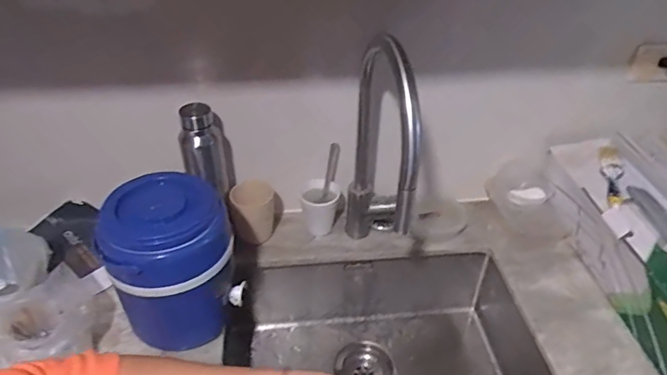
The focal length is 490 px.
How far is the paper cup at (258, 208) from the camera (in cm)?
91.0
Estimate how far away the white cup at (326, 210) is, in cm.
93.7
